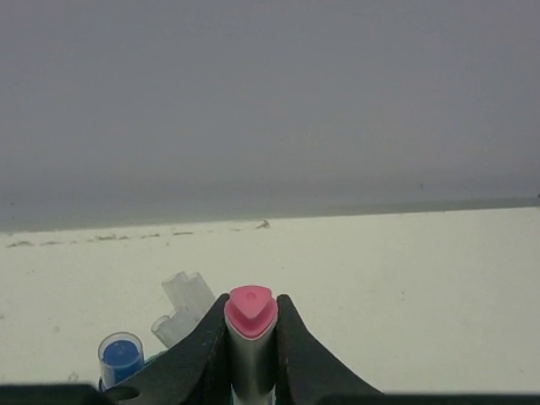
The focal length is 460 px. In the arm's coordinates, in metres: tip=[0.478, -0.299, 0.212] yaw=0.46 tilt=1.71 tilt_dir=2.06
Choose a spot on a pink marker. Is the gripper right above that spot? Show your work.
Pink marker: pixel (250, 308)
Where the gripper would land: below the image
Gap right in the image ~ -0.004 m
Gap up in the image ~ -0.019 m (measured in the arm's xy plane; from this camera angle, the point appears above the landing spot)
Image right, in the arm's axes = (cos(yaw), sin(yaw)) = (cos(0.46), sin(0.46)) = (0.896, 0.444)
Image up, in the arm's axes = (-sin(yaw), cos(yaw)) = (-0.444, 0.896)
Move = gap right * image right + gap up * image up = -0.004 * (0.896, 0.444) + (-0.019) * (-0.444, 0.896) = (0.005, -0.019) m
Goal = tip + move = (0.478, -0.299) + (0.005, -0.019) = (0.483, -0.318) m
Length of the move = sqrt(0.005**2 + (-0.019)**2) = 0.01965 m
Lined up (within 0.02 m)? 0.01965 < 0.02, so yes
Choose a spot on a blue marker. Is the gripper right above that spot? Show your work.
Blue marker: pixel (122, 353)
Where the gripper would land: below the image
Gap right in the image ~ -0.047 m
Gap up in the image ~ 0.015 m
Image right, in the arm's axes = (cos(yaw), sin(yaw)) = (cos(0.46), sin(0.46)) = (0.896, 0.444)
Image up, in the arm's axes = (-sin(yaw), cos(yaw)) = (-0.444, 0.896)
Move = gap right * image right + gap up * image up = -0.047 * (0.896, 0.444) + 0.015 * (-0.444, 0.896) = (-0.049, -0.007) m
Goal = tip + move = (0.478, -0.299) + (-0.049, -0.007) = (0.429, -0.306) m
Length of the move = sqrt((-0.049)**2 + (-0.007)**2) = 0.049 m
Lined up (within 0.02 m)? 0.049 >= 0.02, so no
